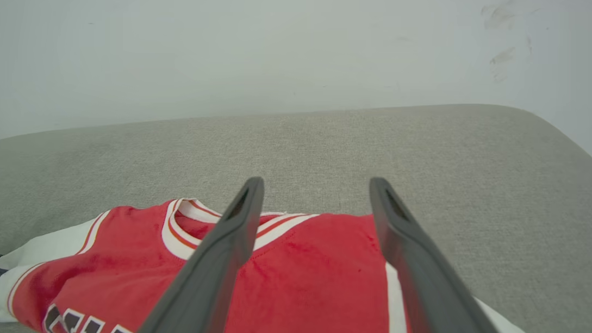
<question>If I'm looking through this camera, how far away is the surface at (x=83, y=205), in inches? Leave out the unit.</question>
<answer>12.3</answer>
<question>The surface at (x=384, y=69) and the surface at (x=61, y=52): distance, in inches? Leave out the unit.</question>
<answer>28.9</answer>
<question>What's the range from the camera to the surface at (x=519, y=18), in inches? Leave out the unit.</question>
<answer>18.7</answer>
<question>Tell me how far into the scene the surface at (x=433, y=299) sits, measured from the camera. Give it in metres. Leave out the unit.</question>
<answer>0.062</answer>
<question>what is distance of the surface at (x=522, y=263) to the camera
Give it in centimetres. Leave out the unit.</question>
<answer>19.4</answer>
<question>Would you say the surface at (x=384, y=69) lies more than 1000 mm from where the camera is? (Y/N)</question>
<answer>N</answer>
